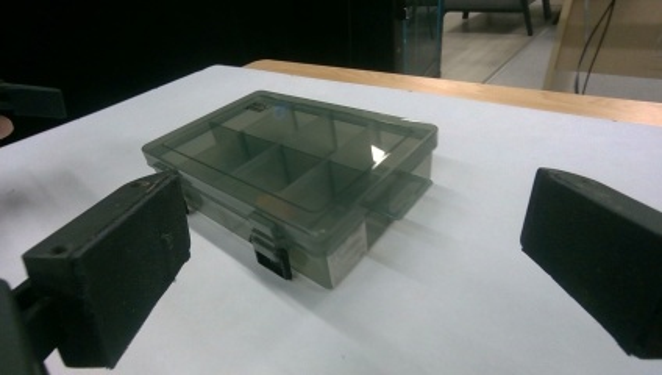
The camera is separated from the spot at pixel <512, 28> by 305 centimetres.
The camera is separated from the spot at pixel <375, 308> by 18 centimetres.
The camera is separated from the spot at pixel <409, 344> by 16 centimetres.
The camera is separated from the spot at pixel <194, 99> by 50 centimetres.
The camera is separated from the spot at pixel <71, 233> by 6 centimetres.
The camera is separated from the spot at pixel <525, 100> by 40 centimetres.
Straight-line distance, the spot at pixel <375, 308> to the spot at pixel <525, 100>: 34 centimetres.
